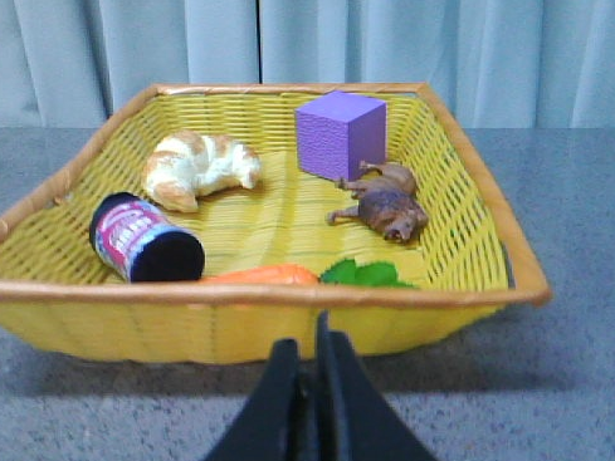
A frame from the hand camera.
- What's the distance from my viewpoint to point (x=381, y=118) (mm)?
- Close to 550 millimeters.
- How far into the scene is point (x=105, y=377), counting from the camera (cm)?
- It's about 32.6 centimeters away.
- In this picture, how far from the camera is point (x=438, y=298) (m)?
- It's roughly 0.275 meters from the lens.
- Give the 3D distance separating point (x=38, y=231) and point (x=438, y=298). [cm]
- Roughly 24.4 centimeters.
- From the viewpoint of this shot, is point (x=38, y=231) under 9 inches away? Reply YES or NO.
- NO
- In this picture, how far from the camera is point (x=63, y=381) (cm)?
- Depth: 32.5 centimeters.
